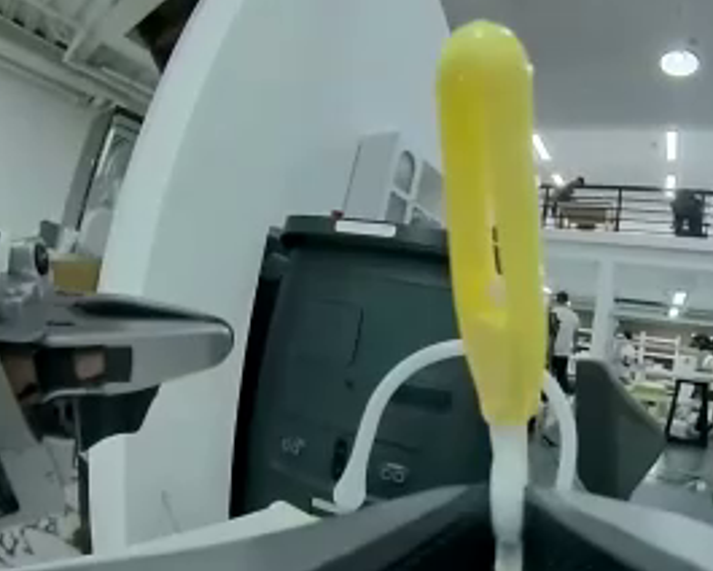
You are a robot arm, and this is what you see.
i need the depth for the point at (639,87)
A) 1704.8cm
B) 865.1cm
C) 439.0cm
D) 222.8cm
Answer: C
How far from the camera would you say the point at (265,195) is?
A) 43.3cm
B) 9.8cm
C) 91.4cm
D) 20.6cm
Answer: C
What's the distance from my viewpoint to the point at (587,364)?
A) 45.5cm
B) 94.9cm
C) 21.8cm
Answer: B
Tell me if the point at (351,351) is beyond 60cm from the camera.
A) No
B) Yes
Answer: B
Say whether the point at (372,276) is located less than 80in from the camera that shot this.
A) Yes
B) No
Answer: A
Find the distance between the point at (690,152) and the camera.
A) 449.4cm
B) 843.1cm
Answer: A
